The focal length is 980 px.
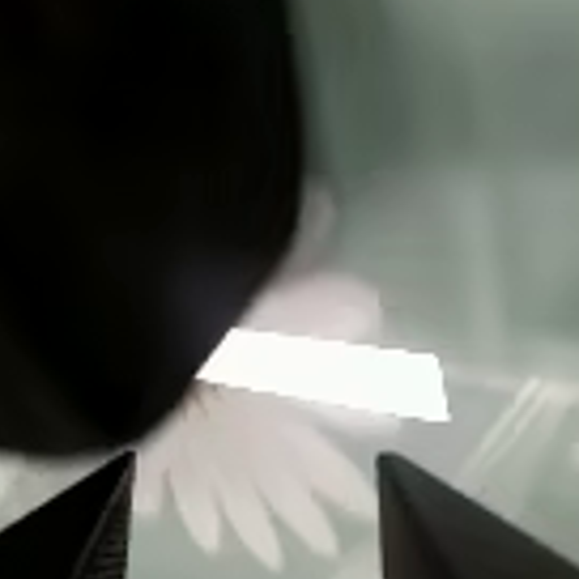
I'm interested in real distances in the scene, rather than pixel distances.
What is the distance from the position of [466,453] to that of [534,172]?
6.4 centimetres

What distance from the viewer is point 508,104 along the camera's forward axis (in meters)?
0.154

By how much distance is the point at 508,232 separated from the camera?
165 mm

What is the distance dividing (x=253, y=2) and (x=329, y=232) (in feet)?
0.147

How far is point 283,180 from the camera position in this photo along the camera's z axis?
7.35 inches

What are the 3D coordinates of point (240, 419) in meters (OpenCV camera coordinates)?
(-0.012, 0.031, 0.230)

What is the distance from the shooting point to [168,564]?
0.928 ft

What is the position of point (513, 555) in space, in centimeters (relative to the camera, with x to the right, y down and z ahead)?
(3.3, 3.9, 14.5)

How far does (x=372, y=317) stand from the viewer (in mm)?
191

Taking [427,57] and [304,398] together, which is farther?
[304,398]

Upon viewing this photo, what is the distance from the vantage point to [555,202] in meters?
0.158

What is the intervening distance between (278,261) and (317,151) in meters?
0.028

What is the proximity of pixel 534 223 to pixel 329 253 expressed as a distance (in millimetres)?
43

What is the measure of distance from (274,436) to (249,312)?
34mm

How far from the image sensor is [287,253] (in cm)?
19.6

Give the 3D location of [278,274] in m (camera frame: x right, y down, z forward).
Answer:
(-0.002, -0.003, 0.200)

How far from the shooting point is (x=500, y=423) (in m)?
0.187

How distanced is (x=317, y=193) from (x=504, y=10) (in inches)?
2.01

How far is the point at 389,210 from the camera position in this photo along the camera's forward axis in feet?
0.579
